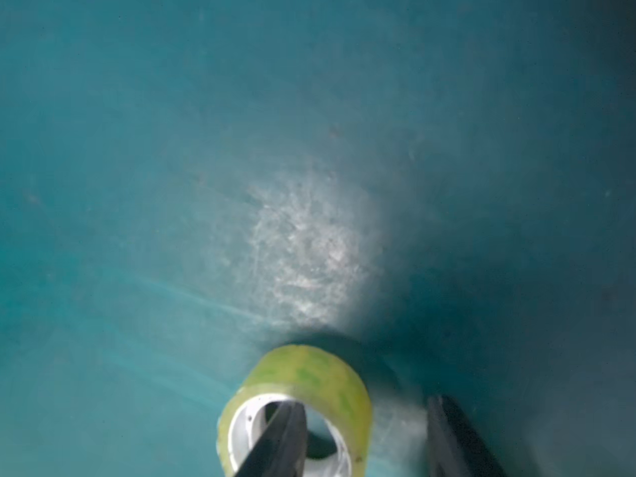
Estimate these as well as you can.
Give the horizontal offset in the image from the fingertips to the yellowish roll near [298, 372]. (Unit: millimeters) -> left by 17
